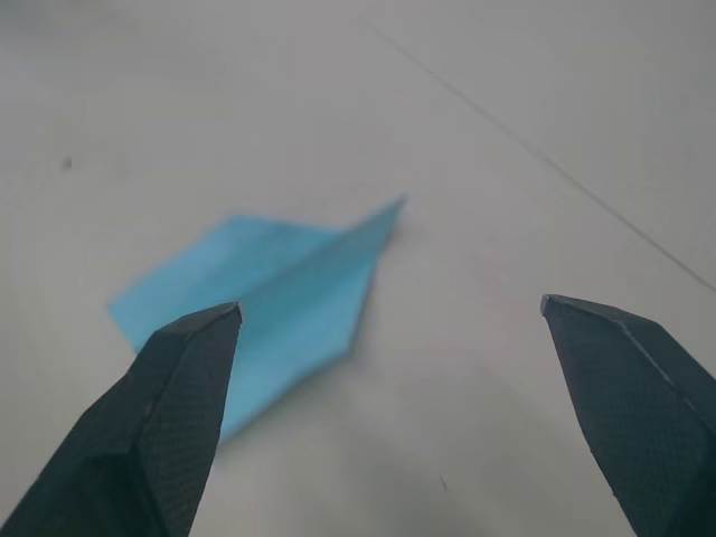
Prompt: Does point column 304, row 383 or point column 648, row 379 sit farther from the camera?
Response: point column 304, row 383

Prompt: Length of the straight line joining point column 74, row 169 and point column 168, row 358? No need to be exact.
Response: 0.22 metres

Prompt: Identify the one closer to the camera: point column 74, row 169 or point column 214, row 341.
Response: point column 214, row 341

